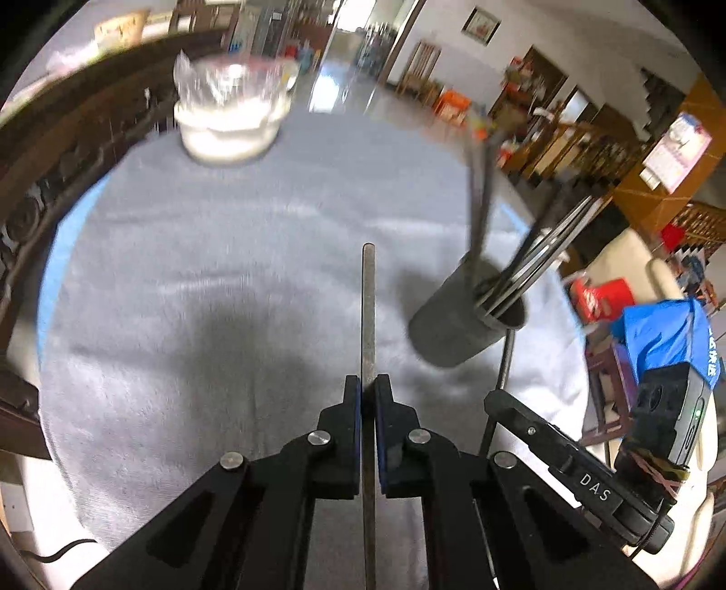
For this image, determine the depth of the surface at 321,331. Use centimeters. 26.2 centimeters from the camera.
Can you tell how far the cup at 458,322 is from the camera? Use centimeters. Looks like 23.5 centimeters.
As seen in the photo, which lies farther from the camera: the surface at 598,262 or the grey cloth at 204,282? The surface at 598,262 is the more distant one.
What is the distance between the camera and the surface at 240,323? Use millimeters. 237 millimeters from the camera.
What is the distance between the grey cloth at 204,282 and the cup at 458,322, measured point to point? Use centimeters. Roughly 24.4 centimeters in a straight line.
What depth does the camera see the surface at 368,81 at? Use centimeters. Somewhere near 314.0 centimeters.
